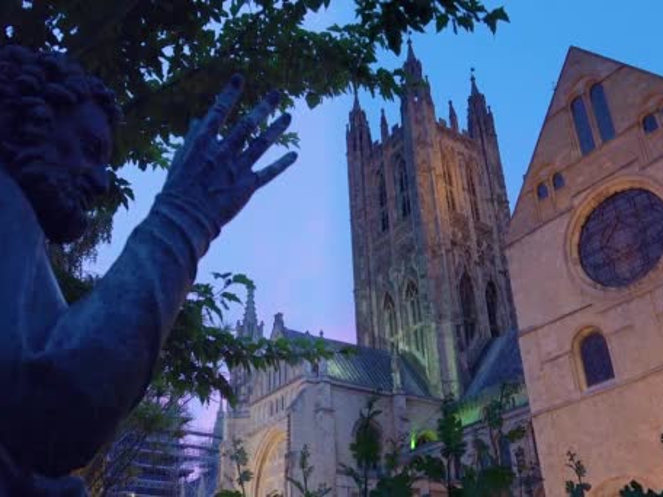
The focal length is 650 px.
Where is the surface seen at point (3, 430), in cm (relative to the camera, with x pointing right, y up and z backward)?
(-55, -30, -109)

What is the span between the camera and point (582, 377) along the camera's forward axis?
56.2ft

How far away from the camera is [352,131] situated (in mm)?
52942

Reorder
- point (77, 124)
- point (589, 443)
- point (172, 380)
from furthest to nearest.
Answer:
1. point (589, 443)
2. point (172, 380)
3. point (77, 124)

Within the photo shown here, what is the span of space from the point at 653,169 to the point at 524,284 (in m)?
4.88

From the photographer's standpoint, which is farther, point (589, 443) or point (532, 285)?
point (532, 285)

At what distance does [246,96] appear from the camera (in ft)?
15.7

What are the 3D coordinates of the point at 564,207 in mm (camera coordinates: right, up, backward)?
(6935, 1230, -19036)

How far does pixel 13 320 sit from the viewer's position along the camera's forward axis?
1105 millimetres

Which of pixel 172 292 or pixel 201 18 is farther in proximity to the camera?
pixel 201 18

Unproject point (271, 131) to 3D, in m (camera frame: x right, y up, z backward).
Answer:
(-0.16, 0.30, -1.68)

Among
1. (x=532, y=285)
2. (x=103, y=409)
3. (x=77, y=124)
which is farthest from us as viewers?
(x=532, y=285)

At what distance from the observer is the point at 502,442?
3241mm

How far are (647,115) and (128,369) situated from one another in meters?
19.2

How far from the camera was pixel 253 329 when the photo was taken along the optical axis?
43801 mm

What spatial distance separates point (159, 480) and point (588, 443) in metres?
36.0

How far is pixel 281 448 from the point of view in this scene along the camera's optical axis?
36.6 meters

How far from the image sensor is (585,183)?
18711mm

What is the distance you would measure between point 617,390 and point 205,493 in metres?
39.5

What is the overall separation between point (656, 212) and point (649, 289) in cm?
223

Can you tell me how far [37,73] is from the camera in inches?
55.2

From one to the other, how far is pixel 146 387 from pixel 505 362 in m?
37.3
